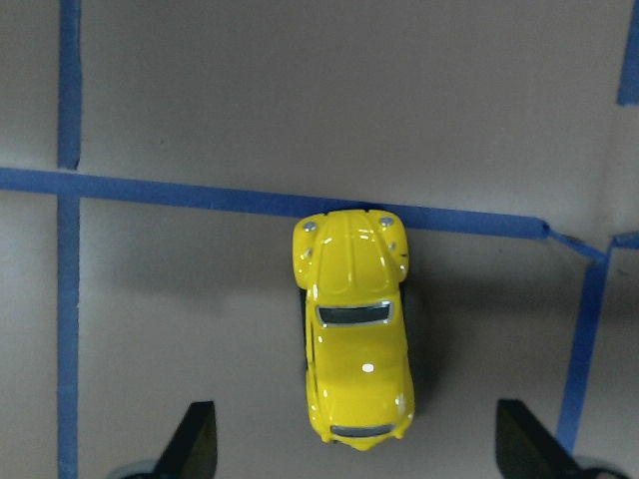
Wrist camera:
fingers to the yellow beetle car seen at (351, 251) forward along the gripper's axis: 3.1 centimeters
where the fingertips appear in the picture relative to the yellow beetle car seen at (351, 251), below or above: below
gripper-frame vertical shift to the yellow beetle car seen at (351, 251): 5.0 centimeters up
